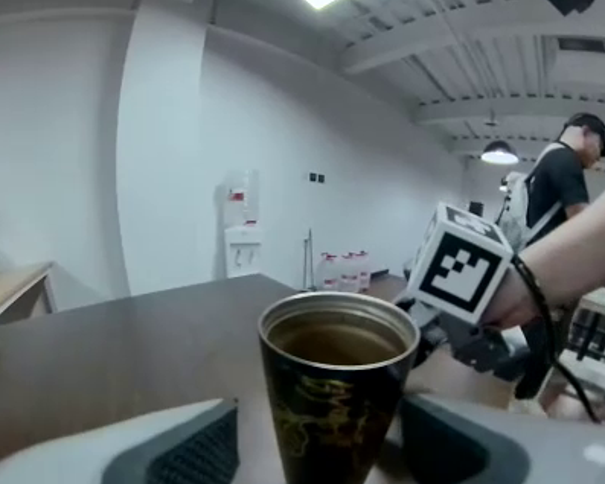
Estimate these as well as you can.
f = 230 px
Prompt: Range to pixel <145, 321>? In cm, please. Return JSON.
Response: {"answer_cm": 43.2}

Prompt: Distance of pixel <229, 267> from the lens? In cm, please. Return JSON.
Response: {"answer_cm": 163.8}

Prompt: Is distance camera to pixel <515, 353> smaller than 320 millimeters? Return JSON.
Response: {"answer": true}

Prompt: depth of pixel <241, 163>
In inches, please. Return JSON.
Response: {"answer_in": 73.6}

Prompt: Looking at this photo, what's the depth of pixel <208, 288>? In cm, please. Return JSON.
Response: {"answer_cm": 65.7}

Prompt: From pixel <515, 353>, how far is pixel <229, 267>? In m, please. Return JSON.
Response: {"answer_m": 1.662}

